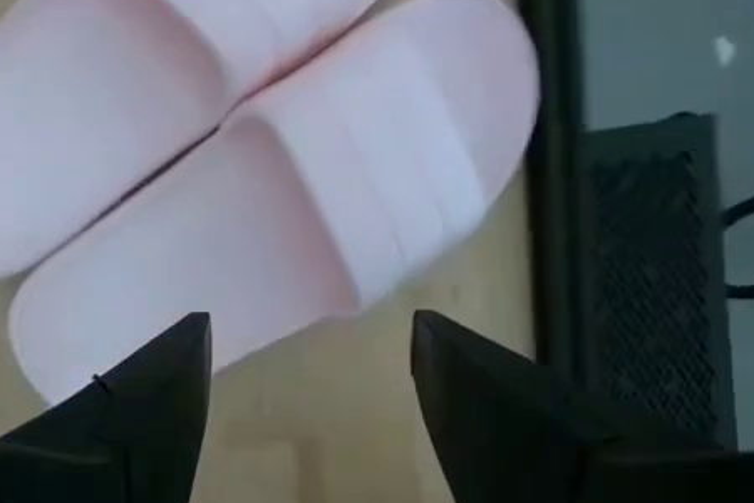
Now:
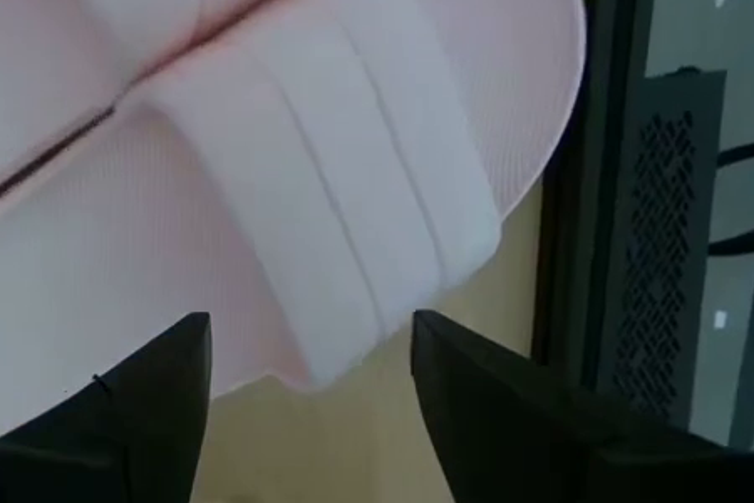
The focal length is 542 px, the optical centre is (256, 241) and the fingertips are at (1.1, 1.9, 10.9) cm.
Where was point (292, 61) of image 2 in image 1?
[339, 88]
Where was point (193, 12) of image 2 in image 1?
[273, 58]
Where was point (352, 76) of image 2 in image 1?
[379, 101]
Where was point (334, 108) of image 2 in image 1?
[368, 120]
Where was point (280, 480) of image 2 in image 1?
[334, 422]
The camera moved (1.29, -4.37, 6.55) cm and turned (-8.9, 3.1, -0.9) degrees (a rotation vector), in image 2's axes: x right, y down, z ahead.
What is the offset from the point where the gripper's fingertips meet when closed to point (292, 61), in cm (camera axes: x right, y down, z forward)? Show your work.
In image 1: (339, 88)
Lens distortion: small
Without the rotation = (339, 88) rotated by (8.9, -3.1, 0.9) degrees = (316, -5)
Shift in y = -5 − 61 = -66 px
Pixels from centre = -5 − 241 = -246 px
Depth = (focal length × move down − pixels from centre × move ahead) / shift = (542 × (-4.37) − (-246) × 6.55) / (-66) = (-2368.54 − (-1611.3)) / (-66) = -757.24 / (-66) = 11.5 cm
Right of the camera = (x − centre x) × depth / focal length = (292 − 256) × 11.5 / 542 = 0.8 cm
Down from the camera = (y − centre y) × depth / focal length = (61 − 241) × 11.5 / 542 = -3.8 cm
From the fingertips = (right, down, depth) − fingertips = (0.8, -3.8, 11.5) − (1.1, 1.9, 10.9) = (-0.3, -5.7, 0.6) cm
Between the fingers? no
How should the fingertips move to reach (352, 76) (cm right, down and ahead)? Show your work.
In image 1: (379, 101)
Lens distortion: small
Without the rotation = (379, 101) rotated by (8.9, -3.1, 0.9) degrees = (357, 11)
Shift in y = 11 − 76 = -65 px
Pixels from centre = 11 − 241 = -230 px
Depth = (focal length × move down − pixels from centre × move ahead) / shift = (542 × (-4.37) − (-230) × 6.55) / (-65) = (-2368.54 − (-1506.5)) / (-65) = -862.04 / (-65) = 13.3 cm
Right of the camera = (x − centre x) × depth / focal length = (352 − 256) × 13.3 / 542 = 2.4 cm
Down from the camera = (y − centre y) × depth / focal length = (76 − 241) × 13.3 / 542 = -4.0 cm
From the fingertips = (right, down, depth) − fingertips = (2.4, -4.0, 13.3) − (1.1, 1.9, 10.9) = (1.3, -5.9, 2.4) cm
Between the fingers? no
